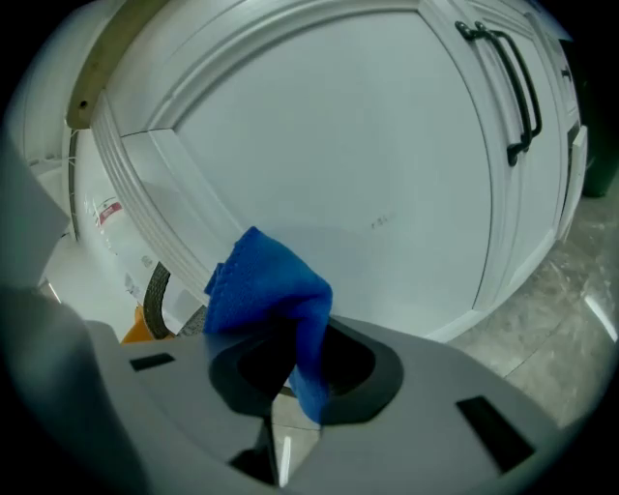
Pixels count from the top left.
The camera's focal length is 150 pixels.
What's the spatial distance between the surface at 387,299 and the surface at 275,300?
About 11.4 centimetres
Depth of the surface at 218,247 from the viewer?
About 10.7 centimetres
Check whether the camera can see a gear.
No
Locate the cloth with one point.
273,298
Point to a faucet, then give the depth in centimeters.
Not found
